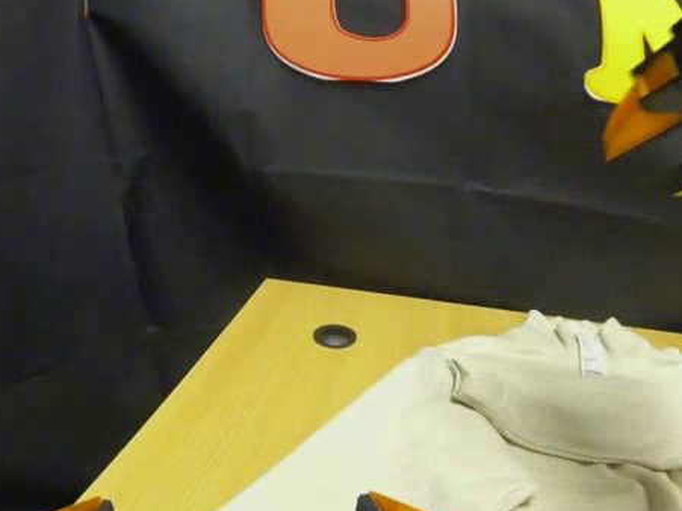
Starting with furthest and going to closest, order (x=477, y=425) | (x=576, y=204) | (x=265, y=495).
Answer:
(x=576, y=204), (x=477, y=425), (x=265, y=495)

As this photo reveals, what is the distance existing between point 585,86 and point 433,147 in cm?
24.8

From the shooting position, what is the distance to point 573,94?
0.575 meters

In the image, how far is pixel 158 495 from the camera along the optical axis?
1.046ft

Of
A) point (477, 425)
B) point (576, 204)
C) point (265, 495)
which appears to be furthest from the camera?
point (576, 204)

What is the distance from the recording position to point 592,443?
395 millimetres

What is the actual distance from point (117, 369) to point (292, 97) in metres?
0.632

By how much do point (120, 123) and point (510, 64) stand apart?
60.4 cm

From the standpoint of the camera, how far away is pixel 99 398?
790mm

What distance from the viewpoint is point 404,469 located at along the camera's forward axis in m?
0.366

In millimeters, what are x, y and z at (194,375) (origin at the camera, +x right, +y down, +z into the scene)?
(-158, 149, 494)

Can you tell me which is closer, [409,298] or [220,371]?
[220,371]

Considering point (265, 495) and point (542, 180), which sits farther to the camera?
point (542, 180)

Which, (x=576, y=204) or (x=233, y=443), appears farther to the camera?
(x=576, y=204)

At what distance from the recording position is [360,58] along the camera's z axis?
0.634 metres

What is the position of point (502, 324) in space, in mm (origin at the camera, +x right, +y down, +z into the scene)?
(233, 104, 657)

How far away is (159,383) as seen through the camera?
2.919ft

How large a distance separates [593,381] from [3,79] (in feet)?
3.015

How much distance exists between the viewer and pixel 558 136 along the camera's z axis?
60.1cm

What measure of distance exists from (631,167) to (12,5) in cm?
93.1

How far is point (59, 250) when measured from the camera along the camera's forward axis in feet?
2.258

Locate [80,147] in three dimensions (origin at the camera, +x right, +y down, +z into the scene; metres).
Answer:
(-0.404, -0.210, 0.677)

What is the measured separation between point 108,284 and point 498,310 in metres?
0.647
